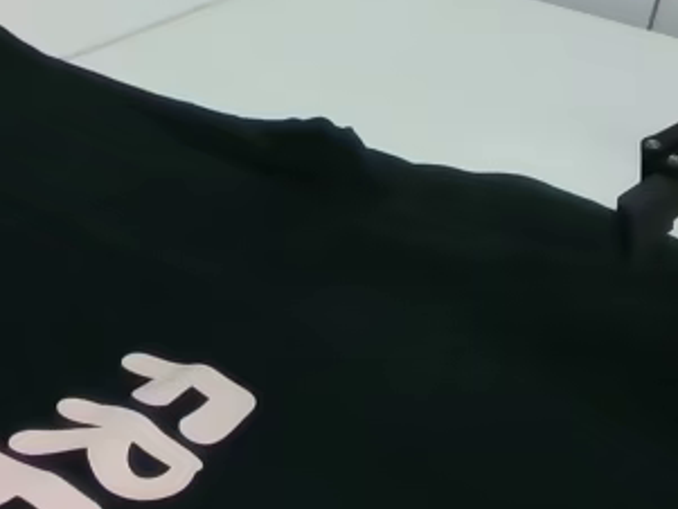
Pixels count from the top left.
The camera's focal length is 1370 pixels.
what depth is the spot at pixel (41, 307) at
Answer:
Maybe 44.2 cm.
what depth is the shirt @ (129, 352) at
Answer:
Maybe 42.7 cm.
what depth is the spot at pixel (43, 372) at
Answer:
Maybe 40.8 cm.
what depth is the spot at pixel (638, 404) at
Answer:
Maybe 45.2 cm.
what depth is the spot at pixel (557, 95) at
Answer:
Maybe 72.9 cm.
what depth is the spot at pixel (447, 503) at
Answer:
Maybe 38.7 cm.
